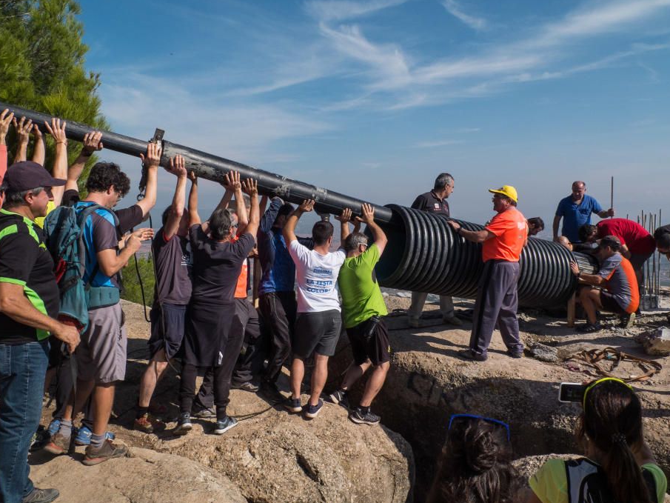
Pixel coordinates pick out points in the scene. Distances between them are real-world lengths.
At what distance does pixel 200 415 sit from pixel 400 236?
2822 millimetres

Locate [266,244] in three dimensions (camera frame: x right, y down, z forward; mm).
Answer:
(-644, -69, 5104)

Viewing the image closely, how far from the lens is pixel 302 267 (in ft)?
15.6

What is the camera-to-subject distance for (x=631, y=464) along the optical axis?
1.96 m

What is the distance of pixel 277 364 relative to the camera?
509 cm

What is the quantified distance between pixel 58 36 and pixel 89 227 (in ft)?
20.7

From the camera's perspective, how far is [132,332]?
6.86 metres

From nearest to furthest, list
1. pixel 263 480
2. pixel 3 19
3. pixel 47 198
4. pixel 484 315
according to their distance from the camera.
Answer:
pixel 47 198 → pixel 263 480 → pixel 484 315 → pixel 3 19

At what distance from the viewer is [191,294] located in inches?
171

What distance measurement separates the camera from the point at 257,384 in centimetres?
525

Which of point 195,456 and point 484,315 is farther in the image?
point 484,315

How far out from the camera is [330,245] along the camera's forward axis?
493 cm

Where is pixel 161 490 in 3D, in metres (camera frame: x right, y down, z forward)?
(-1.06, 1.45, 3.32)

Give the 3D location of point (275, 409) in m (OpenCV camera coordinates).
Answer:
(-0.53, 1.41, 4.89)

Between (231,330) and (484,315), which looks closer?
(231,330)

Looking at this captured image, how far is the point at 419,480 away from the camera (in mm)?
5439

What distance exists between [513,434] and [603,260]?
2888mm

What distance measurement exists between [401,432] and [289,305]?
1.82 m

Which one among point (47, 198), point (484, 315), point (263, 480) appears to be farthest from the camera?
point (484, 315)

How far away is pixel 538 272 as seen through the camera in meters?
6.56

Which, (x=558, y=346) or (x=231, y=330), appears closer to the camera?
(x=231, y=330)

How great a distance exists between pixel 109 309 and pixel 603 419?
115 inches

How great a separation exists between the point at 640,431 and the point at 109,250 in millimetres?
3012
